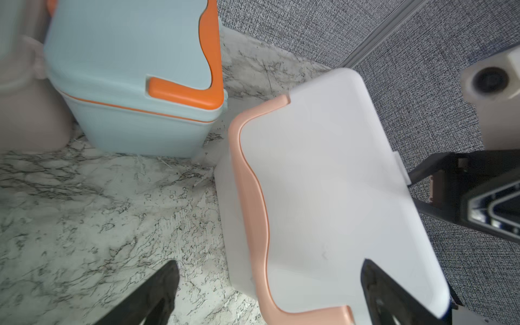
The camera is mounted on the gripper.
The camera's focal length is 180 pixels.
The Euclidean distance from the gripper fingertips to the lid near (329, 211) is 8.3 cm.
